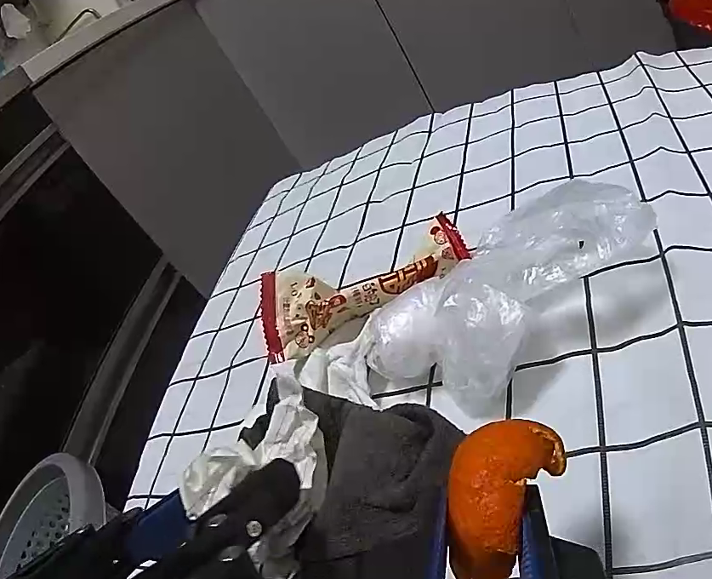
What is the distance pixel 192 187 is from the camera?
0.93 meters

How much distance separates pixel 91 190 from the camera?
725mm

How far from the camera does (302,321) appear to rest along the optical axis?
10.18 inches

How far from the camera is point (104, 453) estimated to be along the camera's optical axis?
2.055ft

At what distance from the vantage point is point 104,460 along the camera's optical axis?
2.044 feet

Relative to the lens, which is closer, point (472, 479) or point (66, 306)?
point (472, 479)

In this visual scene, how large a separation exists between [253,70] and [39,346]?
0.78 m

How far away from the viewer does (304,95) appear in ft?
3.75

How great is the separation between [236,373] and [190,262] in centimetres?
58.6

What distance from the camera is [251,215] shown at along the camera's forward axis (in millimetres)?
1063

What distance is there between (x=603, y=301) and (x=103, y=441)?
2.132 ft

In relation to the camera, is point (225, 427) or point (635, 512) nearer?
point (635, 512)

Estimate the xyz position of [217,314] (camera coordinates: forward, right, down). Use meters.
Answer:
(0.424, -0.116, 0.017)

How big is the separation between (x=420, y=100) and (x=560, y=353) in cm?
99.4

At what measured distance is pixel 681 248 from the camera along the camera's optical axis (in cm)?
21.0

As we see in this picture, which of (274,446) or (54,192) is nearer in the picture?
(274,446)

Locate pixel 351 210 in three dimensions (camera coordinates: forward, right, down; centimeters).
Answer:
(41.8, -0.5, -6.3)

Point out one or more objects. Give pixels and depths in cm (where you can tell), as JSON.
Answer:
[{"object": "orange peel", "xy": [490, 494], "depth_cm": 9.9}, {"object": "paper", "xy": [255, 459]}, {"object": "sock", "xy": [384, 475], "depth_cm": 17.5}]
